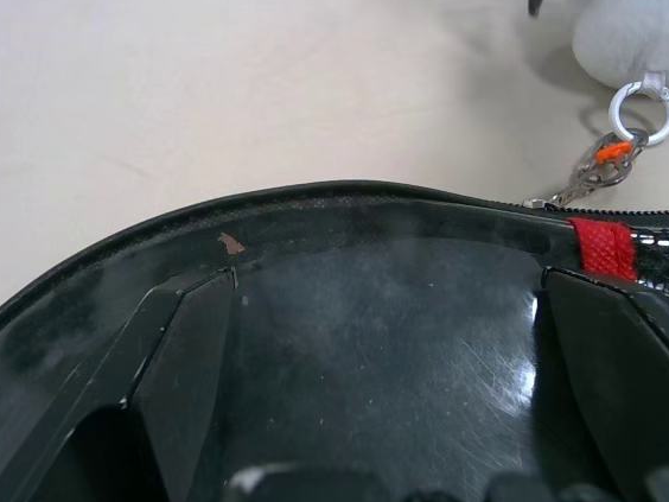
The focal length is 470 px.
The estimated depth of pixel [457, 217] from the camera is 0.109m.
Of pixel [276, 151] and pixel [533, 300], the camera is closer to pixel [533, 300].
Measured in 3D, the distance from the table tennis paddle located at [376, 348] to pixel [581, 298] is 0.042m.
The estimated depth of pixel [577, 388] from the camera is 0.087m.
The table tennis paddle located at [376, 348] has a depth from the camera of 0.099m.
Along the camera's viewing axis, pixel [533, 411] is 0.090m out.
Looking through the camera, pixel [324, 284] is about 0.106m away.
